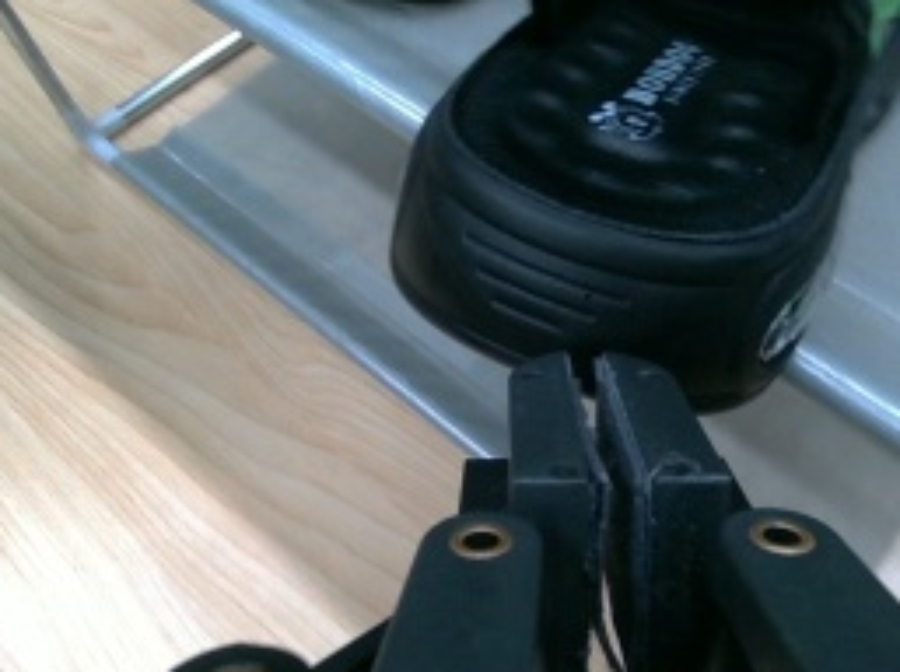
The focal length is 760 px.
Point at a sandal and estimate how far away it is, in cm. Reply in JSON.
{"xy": [628, 176], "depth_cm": 10.6}
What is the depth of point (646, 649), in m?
0.079
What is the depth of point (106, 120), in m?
0.425
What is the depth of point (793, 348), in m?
0.132
